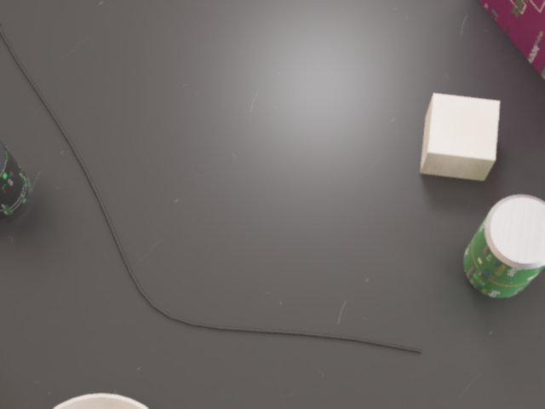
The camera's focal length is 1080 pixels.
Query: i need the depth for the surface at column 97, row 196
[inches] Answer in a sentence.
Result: The surface at column 97, row 196 lies at roughly 41in from the camera.
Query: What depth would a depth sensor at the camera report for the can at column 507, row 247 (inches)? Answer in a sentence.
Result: Measured from the camera, the can at column 507, row 247 is 36in away.
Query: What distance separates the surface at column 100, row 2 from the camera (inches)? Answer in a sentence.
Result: Relative to the camera, the surface at column 100, row 2 sits at a depth of 44in.
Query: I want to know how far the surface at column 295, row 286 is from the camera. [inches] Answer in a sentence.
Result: The range from the camera to the surface at column 295, row 286 is 40in.
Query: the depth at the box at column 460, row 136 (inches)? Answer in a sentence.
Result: As far as I can tell, the box at column 460, row 136 is 40in from the camera.
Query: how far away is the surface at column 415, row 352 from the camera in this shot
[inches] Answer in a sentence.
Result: The distance between the lens and the surface at column 415, row 352 is 39in.
